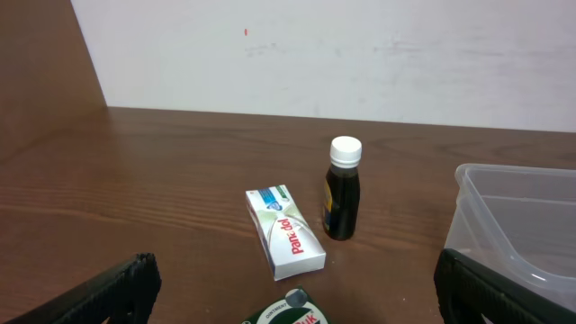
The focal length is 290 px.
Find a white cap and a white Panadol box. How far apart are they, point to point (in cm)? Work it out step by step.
White cap: at (346, 145), depth ≈ 27.7 cm
White Panadol box: at (292, 247), depth ≈ 27.6 cm
Gap across the image ≈ 10.9 cm
Depth gap = 27.7 - 27.6 = 0.1 cm
Straight-line distance = sqrt(gap across the image^2 + depth gap^2) = sqrt(10.9^2 + 0.1^2) = 10.9 cm
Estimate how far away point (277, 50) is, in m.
0.532
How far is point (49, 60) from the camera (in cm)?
52.1
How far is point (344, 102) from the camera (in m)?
0.573
